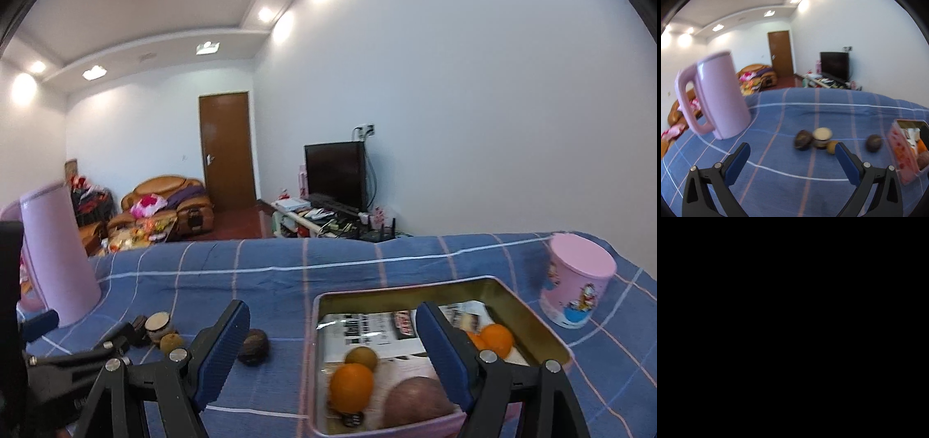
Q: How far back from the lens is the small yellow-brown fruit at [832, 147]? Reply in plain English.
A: Somewhere near 6 in.
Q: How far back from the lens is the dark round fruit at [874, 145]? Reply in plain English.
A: Somewhere near 6 in.
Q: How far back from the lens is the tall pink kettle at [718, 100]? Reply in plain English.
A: Somewhere near 7 in.
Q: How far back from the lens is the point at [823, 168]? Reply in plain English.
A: Somewhere near 6 in.
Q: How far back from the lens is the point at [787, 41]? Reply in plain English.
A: Somewhere near 133 in.
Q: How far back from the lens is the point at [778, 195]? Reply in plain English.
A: Somewhere near 5 in.
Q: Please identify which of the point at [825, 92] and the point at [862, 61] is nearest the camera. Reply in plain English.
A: the point at [825, 92]
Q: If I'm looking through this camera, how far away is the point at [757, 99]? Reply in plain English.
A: Around 13 in.
